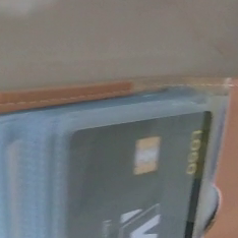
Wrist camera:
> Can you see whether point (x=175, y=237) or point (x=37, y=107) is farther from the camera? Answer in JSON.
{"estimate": "point (x=175, y=237)"}
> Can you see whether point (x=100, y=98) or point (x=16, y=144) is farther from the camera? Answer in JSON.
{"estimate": "point (x=100, y=98)"}
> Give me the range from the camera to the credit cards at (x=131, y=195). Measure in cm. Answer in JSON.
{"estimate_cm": 11.8}
